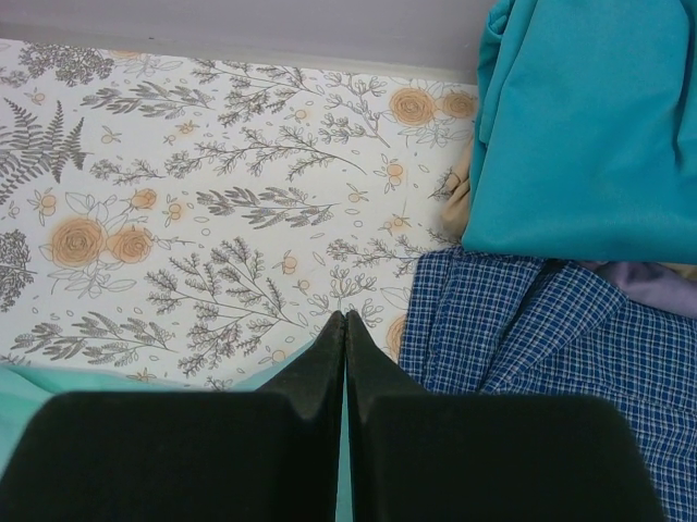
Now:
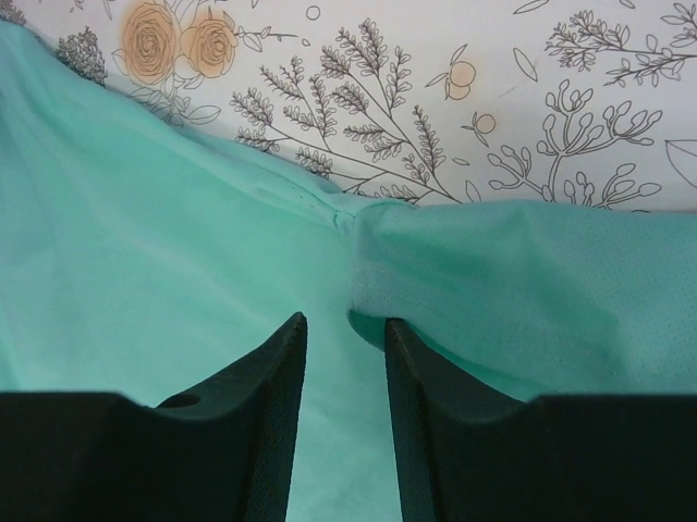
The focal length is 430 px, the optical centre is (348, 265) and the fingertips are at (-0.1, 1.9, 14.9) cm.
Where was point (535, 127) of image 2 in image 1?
[327, 285]
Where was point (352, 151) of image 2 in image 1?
[231, 302]
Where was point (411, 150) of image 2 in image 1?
[266, 299]
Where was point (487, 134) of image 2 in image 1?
[306, 289]
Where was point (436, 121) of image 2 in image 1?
[279, 284]
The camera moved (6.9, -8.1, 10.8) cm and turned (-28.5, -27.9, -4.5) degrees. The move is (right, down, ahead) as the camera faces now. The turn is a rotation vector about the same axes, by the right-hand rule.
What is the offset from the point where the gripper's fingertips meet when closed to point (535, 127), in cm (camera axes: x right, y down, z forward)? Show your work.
In image 1: (327, 285)
Lens distortion: small
Corrected for the turn = (327, 285) rotated by (28.5, 27.9, 4.5) degrees = (574, 49)
Parallax in y = 49 - 127 = -78 px
Pixels from centre = 49 - 265 = -216 px
Depth = (focal length × move down - pixels from centre × move ahead) / parallax = (430 × (-8.1) - (-216) × 10.8) / (-78) = (-3483 - (-2332.8)) / (-78) = -1150.2 / (-78) = 14.7 cm
Right of the camera = (x - centre x) × depth / focal length = (535 - 348) × 14.7 / 430 = 6.4 cm
Down from the camera = (y - centre y) × depth / focal length = (127 - 265) × 14.7 / 430 = -4.7 cm
Offset = (right, down, depth) - fingertips = (6.4, -4.7, 14.7) - (-0.1, 1.9, 14.9) = (6.5, -6.6, -0.2) cm
Between the fingers? no
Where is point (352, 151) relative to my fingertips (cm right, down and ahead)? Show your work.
In image 1: (231, 302)
Lens distortion: small
Corrected for the turn = (231, 302) rotated by (28.5, 27.9, 4.5) degrees = (455, 72)
Parallax in x = 455 - 352 = 103 px
Pixels from centre = 455 - 348 = 107 px
Depth = (focal length × move right - pixels from centre × move ahead) / parallax = (430 × 6.9 - 107 × 10.8) / 103 = (2967 - 1155.6) / 103 = 1811.4 / 103 = 17.6 cm
Right of the camera = (x - centre x) × depth / focal length = (352 - 348) × 17.6 / 430 = 0.2 cm
Down from the camera = (y - centre y) × depth / focal length = (151 - 265) × 17.6 / 430 = -4.7 cm
Offset = (right, down, depth) - fingertips = (0.2, -4.7, 17.6) - (-0.1, 1.9, 14.9) = (0.3, -6.6, 2.7) cm
Between the fingers? no
